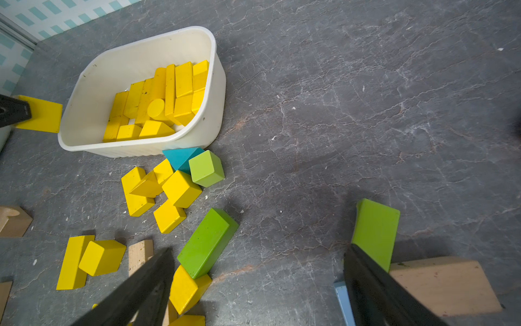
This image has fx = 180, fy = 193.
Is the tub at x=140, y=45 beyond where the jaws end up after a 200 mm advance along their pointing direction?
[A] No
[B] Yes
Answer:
[B]
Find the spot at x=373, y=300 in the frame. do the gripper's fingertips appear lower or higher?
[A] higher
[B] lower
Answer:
[A]
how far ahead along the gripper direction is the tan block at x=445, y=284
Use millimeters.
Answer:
18 mm.
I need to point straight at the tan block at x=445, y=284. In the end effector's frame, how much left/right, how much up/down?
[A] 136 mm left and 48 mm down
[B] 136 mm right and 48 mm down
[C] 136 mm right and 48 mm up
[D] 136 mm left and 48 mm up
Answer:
[B]
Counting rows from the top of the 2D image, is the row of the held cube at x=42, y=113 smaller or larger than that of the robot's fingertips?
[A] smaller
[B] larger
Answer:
[A]
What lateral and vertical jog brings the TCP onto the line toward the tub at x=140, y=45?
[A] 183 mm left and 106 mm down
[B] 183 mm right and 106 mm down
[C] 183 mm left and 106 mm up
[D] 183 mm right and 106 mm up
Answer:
[C]
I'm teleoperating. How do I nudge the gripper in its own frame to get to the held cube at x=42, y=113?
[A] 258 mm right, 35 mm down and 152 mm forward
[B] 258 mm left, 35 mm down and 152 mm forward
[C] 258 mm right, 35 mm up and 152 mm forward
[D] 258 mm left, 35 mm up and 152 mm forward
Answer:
[D]
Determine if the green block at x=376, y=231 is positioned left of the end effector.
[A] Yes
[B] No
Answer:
[B]
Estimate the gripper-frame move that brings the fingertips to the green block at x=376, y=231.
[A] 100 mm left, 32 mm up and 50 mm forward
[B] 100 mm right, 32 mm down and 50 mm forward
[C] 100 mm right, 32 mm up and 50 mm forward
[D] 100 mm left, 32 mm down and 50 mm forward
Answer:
[B]
